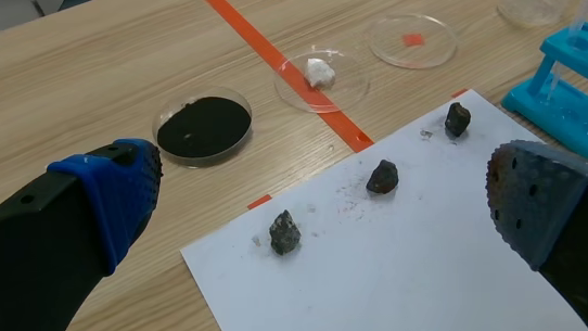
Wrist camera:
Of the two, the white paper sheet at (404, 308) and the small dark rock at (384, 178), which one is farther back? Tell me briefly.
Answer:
The small dark rock.
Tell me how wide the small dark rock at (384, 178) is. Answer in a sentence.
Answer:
I'd put it at 2.2 cm.
